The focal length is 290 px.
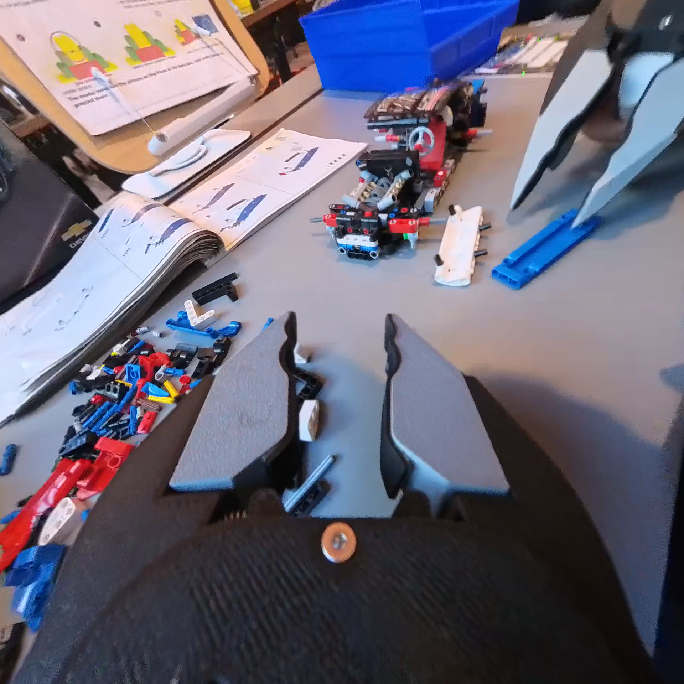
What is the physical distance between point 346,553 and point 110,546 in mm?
43

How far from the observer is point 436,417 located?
0.078 metres

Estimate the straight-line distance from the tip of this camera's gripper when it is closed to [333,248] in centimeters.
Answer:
15.2

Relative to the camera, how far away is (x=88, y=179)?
5.968 ft

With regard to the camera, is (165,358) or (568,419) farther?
(165,358)

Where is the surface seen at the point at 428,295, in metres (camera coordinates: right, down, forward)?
(0.066, -0.035, 0.221)

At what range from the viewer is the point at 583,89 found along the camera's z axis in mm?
199

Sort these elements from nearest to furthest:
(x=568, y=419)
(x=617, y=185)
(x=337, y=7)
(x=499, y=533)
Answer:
(x=499, y=533)
(x=568, y=419)
(x=617, y=185)
(x=337, y=7)

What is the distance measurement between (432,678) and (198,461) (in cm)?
5.6

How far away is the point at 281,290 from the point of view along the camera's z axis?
0.265m

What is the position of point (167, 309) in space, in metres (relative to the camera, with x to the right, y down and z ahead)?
(-0.174, -0.032, 0.287)

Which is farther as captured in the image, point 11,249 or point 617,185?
point 11,249

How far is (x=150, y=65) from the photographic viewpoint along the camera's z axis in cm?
38.2

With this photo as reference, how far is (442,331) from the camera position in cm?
20.0

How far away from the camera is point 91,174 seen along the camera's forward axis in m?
1.864

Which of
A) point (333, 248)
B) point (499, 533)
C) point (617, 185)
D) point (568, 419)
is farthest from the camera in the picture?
point (333, 248)

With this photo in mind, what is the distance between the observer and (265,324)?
0.781 ft

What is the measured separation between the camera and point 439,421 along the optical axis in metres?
0.077

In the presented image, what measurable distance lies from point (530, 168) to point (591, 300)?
0.114 metres

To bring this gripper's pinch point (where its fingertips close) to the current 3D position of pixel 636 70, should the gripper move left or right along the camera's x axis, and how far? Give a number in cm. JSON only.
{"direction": "right", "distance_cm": 20.4}

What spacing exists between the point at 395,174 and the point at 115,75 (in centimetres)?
39.2

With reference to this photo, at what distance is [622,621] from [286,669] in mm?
51

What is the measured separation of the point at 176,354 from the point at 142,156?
1.047 feet

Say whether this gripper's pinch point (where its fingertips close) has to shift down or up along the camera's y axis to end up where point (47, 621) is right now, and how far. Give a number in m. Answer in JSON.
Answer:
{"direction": "down", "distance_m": 0.059}

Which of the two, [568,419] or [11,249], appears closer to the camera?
[568,419]

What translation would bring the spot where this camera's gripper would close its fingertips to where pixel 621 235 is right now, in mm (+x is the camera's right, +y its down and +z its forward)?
(204, -63, 57)

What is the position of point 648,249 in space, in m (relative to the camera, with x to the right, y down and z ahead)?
(0.211, -0.064, 0.198)
